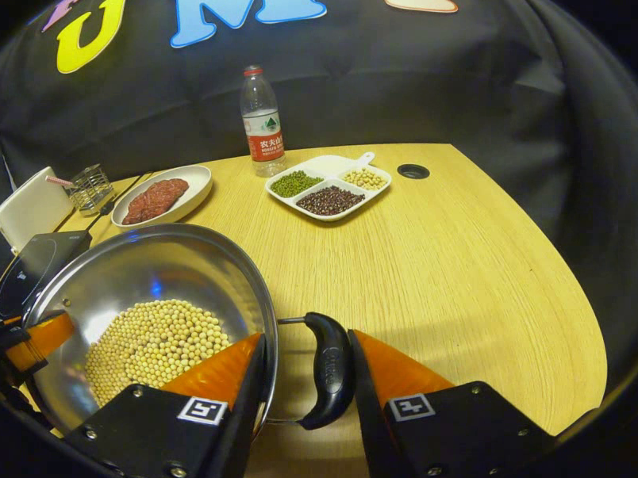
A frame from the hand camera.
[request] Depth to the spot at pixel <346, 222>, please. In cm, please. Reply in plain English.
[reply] Maybe 31.1 cm.
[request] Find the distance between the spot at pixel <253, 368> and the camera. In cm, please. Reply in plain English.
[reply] Around 10.2 cm.
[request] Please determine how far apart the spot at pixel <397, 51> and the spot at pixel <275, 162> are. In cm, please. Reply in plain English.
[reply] It's about 36.3 cm.
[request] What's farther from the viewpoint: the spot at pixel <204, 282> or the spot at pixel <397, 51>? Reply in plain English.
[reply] Probably the spot at pixel <397, 51>.
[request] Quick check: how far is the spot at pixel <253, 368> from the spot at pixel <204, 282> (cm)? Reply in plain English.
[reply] I'd say 14.5 cm.
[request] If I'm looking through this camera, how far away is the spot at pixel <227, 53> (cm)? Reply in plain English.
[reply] 36.0 cm.
